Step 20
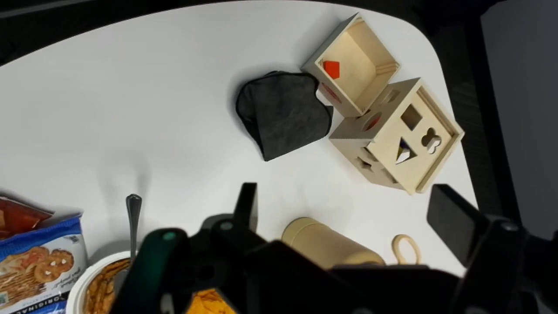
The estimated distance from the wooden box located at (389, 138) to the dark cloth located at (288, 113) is 6.7 inches.
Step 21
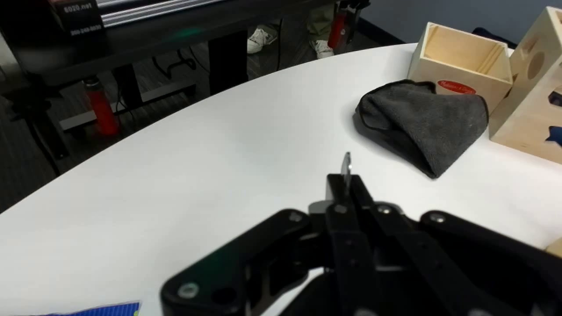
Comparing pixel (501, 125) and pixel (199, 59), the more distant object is pixel (199, 59).
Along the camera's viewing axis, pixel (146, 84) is 62.1 inches out.
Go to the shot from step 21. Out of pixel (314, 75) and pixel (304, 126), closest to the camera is pixel (304, 126).
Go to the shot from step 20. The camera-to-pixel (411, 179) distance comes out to 21.2 inches.
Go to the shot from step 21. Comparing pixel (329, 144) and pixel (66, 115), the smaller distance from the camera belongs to pixel (329, 144).
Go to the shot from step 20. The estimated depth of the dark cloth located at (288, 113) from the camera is 21.1 inches.
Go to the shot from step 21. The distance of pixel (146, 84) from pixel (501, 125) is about 60.1 inches.
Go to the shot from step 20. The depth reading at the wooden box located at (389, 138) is 20.3 inches.
